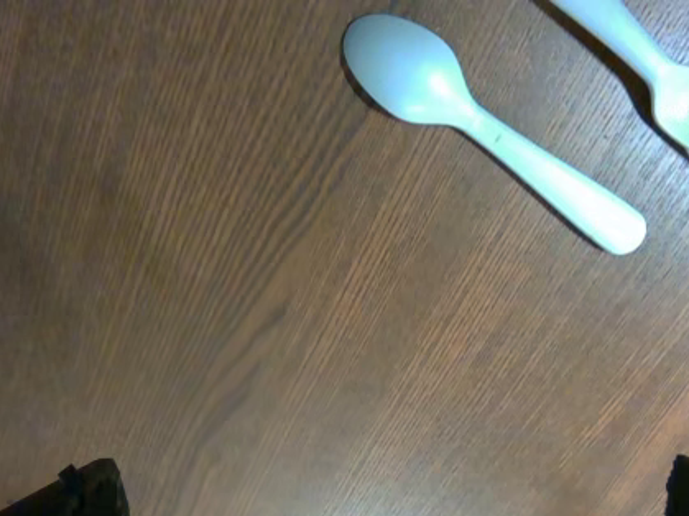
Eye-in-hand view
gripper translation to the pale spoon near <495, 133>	1.8 in right, 1.5 in up, 6.4 in forward
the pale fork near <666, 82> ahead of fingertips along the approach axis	6.4 in
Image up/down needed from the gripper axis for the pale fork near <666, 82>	up
